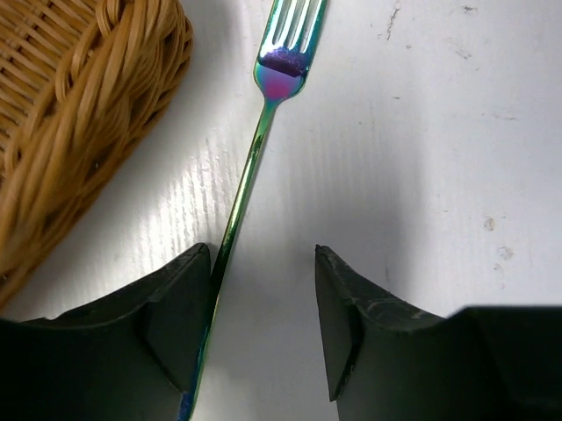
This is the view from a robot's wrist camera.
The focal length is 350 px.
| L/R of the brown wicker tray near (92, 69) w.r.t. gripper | left |
